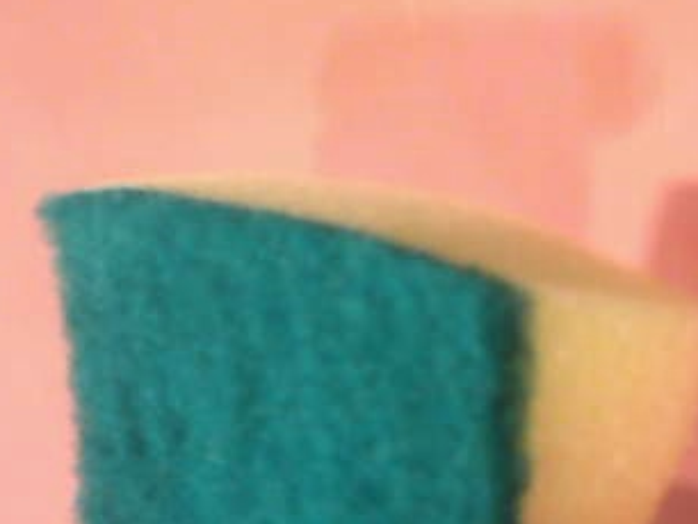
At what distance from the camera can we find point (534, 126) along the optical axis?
0.252 metres

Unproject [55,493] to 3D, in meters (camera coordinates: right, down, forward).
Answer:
(-0.082, 0.066, 0.310)

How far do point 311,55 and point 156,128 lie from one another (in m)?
0.059

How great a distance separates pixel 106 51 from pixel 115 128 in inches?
1.23

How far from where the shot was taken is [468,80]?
0.267 metres

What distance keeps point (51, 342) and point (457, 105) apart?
0.148 metres

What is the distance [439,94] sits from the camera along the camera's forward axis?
0.892 feet

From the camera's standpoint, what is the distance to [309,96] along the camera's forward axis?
11.74 inches

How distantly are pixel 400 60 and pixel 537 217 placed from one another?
66 millimetres

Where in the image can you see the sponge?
(306, 486)

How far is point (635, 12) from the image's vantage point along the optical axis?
0.801 feet

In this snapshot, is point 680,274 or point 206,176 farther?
point 206,176

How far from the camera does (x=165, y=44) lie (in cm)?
34.0

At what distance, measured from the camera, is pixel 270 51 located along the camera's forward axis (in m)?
0.312

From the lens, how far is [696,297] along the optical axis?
0.711 ft

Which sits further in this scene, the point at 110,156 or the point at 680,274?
the point at 110,156

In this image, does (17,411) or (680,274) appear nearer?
(680,274)

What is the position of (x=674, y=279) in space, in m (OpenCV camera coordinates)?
(0.071, 0.004, 0.221)
